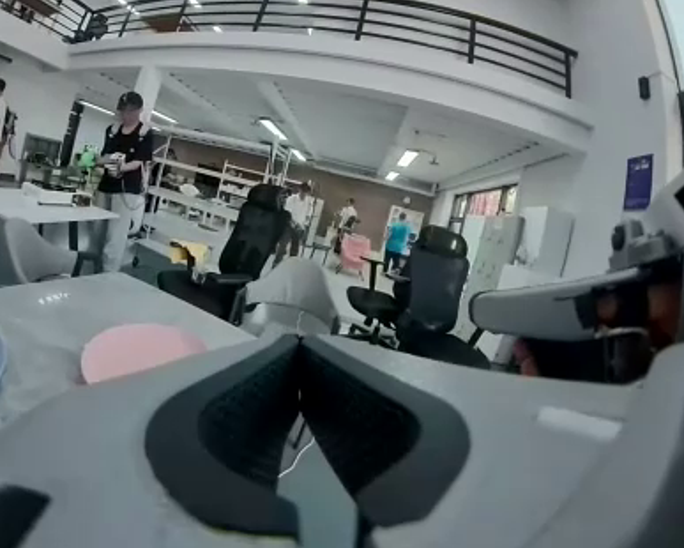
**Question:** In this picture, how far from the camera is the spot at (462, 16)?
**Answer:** 2.109 m.

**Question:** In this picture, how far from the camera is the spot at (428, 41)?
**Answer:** 2.262 m.

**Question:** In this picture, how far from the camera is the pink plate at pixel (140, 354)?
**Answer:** 0.454 m.

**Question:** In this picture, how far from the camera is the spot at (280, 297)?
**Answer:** 1.419 m.

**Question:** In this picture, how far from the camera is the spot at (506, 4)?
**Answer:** 2.096 m.

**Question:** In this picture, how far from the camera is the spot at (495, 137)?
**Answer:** 3.271 m.

